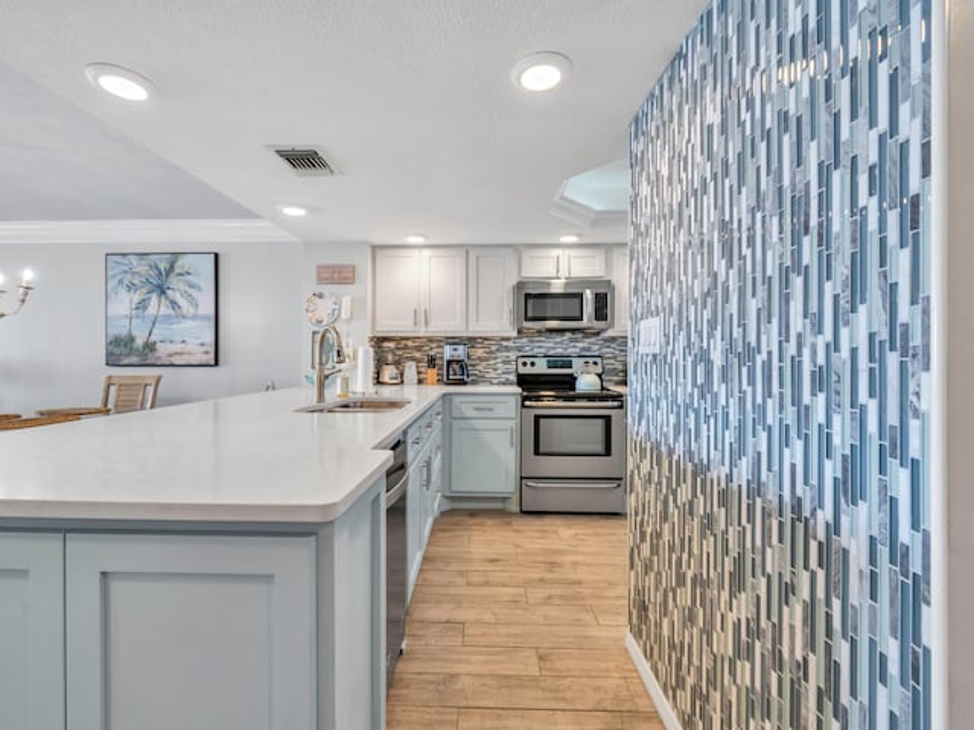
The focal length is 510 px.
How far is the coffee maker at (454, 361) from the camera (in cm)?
432.0
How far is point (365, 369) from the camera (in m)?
3.326
